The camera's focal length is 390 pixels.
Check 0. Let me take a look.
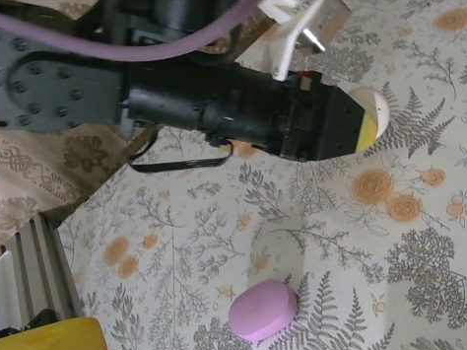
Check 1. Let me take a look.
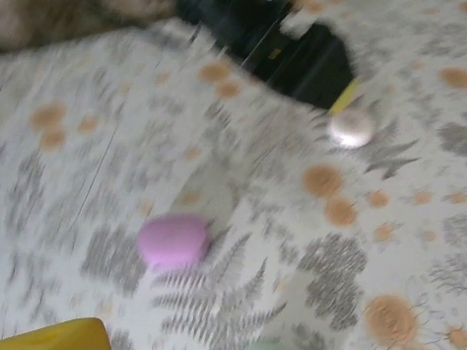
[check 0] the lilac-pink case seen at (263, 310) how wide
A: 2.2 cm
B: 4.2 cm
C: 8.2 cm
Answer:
B
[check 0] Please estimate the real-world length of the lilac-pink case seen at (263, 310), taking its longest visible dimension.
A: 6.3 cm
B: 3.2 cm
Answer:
A
